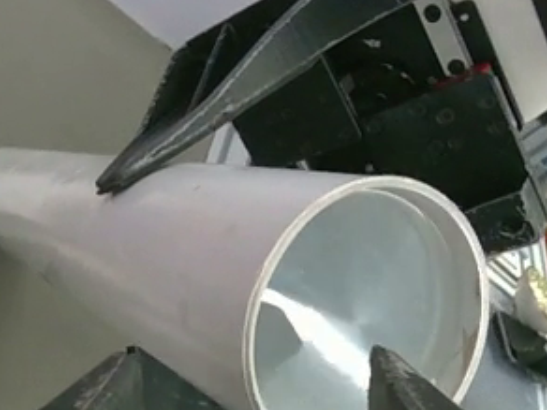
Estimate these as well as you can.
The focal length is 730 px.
camera-nearest of the point at (130, 70) and the point at (266, 62) = point at (266, 62)
camera-nearest of the point at (510, 25) and the point at (197, 397) = point at (510, 25)
camera-nearest of the point at (218, 85) and the point at (375, 358) = point at (375, 358)
the point at (156, 169) depth estimate (m) = 0.228
